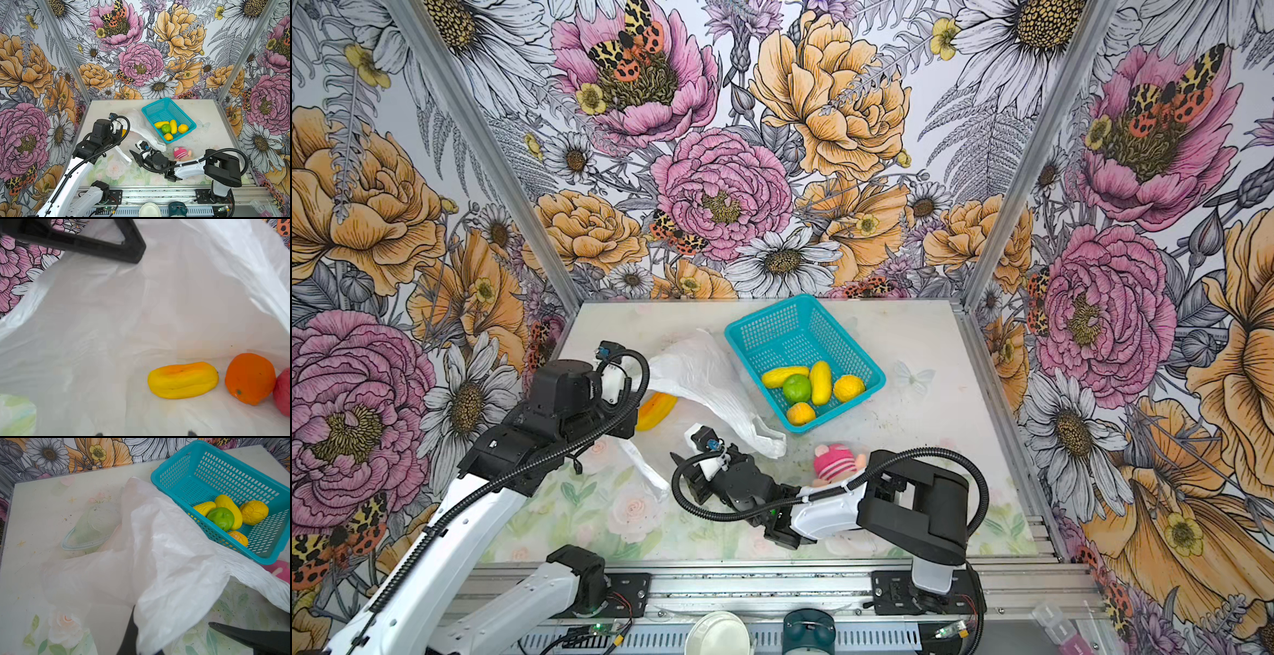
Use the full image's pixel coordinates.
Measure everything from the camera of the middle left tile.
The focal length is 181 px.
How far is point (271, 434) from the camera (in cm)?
25.7
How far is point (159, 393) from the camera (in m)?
0.325
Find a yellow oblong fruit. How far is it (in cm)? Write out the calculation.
Pixel: (182, 380)
Edge pixels: (148, 385), (218, 377)
Span in the image = √((218 - 148)² + (385 - 377)²) = 70 px
True span ≈ 12.6 cm
Depth = focal length × true span / span in the image = 181 × 12.6 / 70 = 32.6 cm
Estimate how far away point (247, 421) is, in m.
0.277
